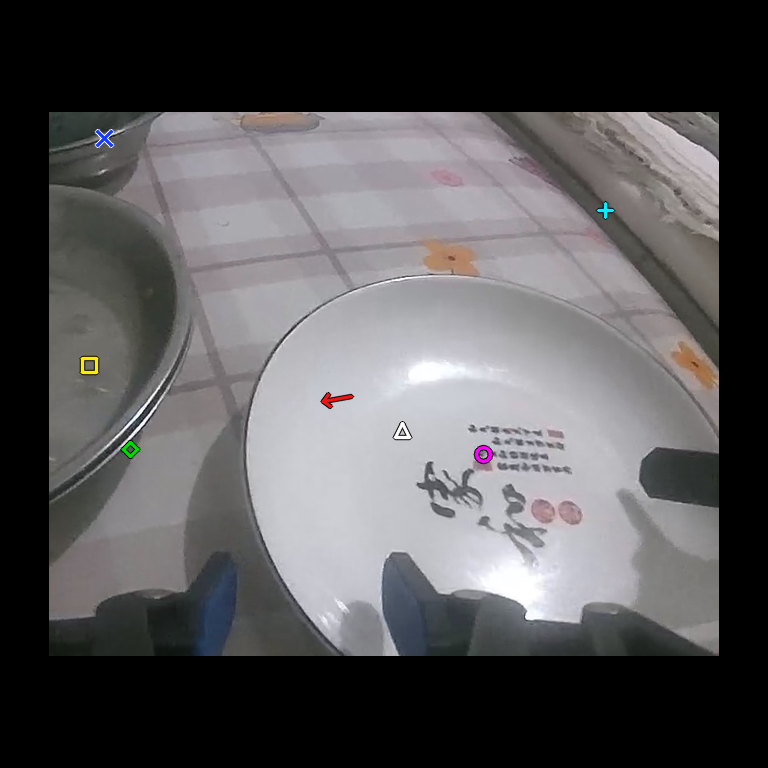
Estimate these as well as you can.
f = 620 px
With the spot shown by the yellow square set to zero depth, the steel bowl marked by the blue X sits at 0.049 metres.
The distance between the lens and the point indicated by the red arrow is 0.215 metres.
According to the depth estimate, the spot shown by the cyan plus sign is 0.456 metres from the camera.
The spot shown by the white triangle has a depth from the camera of 0.228 metres.
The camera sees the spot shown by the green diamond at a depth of 0.208 metres.
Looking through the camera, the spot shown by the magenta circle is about 0.229 metres away.
